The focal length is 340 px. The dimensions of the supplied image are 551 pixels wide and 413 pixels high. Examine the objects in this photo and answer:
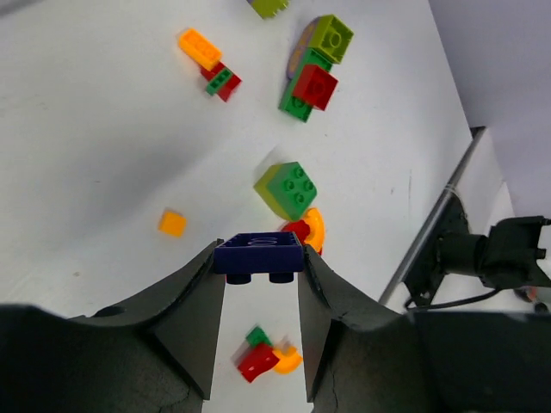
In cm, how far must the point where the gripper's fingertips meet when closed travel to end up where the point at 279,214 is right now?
18.2

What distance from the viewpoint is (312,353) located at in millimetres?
89

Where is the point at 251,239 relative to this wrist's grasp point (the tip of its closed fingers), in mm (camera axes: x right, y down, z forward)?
(-5, -3, 14)

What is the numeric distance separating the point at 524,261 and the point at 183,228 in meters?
0.40

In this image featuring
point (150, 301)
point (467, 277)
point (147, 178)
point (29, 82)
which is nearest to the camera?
point (150, 301)

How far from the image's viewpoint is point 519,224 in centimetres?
42.6

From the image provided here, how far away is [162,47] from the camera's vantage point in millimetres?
263

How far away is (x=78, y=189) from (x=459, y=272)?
49.7cm

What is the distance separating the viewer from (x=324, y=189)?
37.7cm

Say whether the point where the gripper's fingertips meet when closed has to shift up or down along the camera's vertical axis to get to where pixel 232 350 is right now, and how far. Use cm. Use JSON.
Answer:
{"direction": "down", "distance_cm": 11.2}

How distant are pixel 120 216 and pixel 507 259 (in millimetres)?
441

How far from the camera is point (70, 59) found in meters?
0.23

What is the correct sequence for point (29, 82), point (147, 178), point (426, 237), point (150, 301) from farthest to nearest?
point (426, 237)
point (147, 178)
point (29, 82)
point (150, 301)

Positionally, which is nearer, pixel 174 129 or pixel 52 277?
pixel 52 277

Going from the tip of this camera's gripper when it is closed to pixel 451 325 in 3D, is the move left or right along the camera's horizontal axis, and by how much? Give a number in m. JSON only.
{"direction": "right", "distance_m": 0.023}

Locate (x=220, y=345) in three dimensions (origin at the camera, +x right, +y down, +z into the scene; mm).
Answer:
(-47, 121, 298)

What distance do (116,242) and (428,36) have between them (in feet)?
1.75

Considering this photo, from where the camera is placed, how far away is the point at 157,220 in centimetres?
26.3

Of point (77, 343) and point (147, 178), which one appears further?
point (147, 178)

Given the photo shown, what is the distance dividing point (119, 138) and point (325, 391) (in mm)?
230

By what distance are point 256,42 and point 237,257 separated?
265 millimetres

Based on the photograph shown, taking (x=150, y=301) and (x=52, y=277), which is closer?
(x=150, y=301)

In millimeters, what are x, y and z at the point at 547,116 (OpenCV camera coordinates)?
(468, -158, 570)

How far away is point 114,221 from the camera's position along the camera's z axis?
0.24 meters

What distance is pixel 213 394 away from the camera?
0.962 feet

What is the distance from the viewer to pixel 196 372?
0.09 meters

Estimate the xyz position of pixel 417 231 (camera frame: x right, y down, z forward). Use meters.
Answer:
(0.213, 0.035, 0.501)
